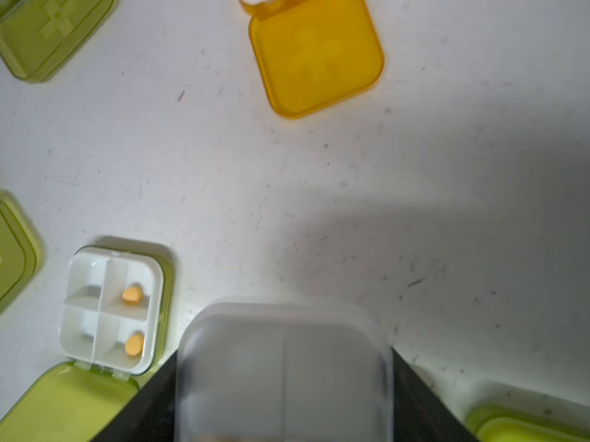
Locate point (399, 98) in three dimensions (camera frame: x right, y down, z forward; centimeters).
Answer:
(6.2, -6.9, 15.2)

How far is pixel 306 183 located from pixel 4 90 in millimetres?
253

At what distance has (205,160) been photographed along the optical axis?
164 millimetres

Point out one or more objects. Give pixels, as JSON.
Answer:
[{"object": "clear-lidded pillbox", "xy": [238, 390]}]

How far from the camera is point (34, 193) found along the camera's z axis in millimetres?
178

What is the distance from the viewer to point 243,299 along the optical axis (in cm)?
15.6

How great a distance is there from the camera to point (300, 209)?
15.5 centimetres

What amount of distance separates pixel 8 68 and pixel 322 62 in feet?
0.790

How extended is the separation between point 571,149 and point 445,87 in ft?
0.236

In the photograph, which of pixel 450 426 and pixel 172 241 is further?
pixel 172 241

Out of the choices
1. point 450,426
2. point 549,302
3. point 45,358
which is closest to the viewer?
point 450,426

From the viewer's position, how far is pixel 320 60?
157 mm

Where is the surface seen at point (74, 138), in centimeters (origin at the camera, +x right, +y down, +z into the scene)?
(-16.5, -5.8, 17.7)

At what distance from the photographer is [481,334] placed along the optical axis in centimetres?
14.1

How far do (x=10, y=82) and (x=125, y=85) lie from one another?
10.6cm

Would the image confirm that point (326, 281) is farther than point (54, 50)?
No

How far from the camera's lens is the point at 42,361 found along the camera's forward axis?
16.9cm

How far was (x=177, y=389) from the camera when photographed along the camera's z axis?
0.074 metres
